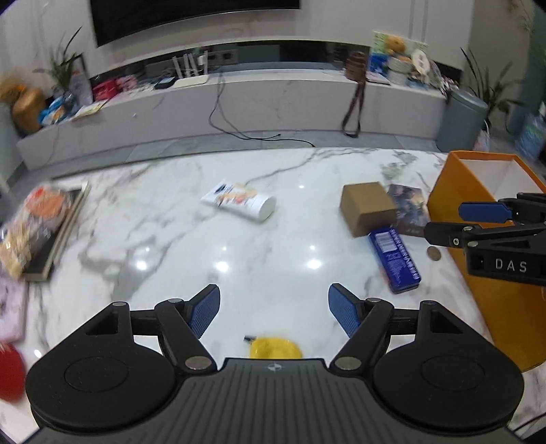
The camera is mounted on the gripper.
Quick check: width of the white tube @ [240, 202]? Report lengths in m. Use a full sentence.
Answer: The real-world width of the white tube @ [240, 202] is close to 0.044 m.
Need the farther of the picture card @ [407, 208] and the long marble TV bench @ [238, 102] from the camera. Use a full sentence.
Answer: Seen from the camera, of the picture card @ [407, 208] and the long marble TV bench @ [238, 102] the further one is the long marble TV bench.
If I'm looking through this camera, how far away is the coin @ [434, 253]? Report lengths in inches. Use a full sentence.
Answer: The estimated depth of the coin @ [434, 253] from the camera is 11.9 in.
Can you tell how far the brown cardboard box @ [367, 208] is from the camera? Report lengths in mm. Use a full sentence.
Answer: The distance between the lens and the brown cardboard box @ [367, 208] is 299 mm.
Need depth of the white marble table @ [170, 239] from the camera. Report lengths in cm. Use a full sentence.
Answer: Seen from the camera, the white marble table @ [170, 239] lies at a depth of 33.4 cm.
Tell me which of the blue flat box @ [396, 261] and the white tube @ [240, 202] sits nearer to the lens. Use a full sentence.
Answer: From the camera's viewpoint, the closer of the blue flat box @ [396, 261] and the white tube @ [240, 202] is the blue flat box.
